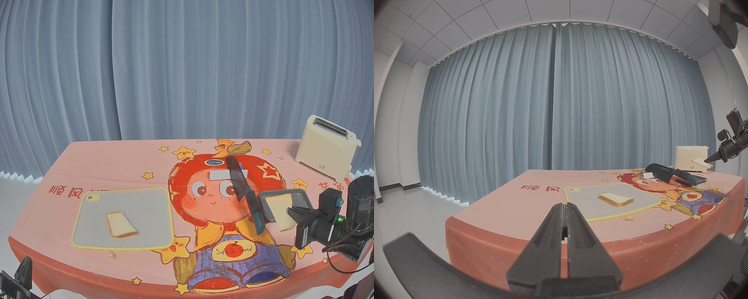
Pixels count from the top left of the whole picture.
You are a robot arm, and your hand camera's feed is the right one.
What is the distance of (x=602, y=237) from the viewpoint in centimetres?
15.2

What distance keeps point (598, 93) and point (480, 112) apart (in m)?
1.491

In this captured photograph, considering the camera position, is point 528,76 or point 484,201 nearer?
point 484,201

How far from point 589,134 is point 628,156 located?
53.6 cm

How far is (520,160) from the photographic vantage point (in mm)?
1249

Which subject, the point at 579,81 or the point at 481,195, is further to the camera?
the point at 481,195

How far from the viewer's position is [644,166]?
3.869 feet

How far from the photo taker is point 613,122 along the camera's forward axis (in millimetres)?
1175

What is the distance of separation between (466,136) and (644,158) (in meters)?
2.339

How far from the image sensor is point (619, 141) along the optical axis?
3.857 feet

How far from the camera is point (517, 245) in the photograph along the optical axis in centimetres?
13.6

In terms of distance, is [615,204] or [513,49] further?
[513,49]

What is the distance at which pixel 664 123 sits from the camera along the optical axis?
1137 millimetres

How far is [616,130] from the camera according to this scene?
1.175 m

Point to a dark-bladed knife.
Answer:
(668, 173)

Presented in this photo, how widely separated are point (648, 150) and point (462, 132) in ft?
8.096

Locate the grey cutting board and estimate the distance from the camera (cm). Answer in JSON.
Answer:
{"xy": [587, 198], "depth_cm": 30.5}

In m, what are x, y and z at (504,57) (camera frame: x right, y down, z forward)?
(-0.796, -1.303, 1.214)

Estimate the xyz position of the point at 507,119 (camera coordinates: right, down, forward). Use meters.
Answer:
(-0.641, -0.356, 1.256)
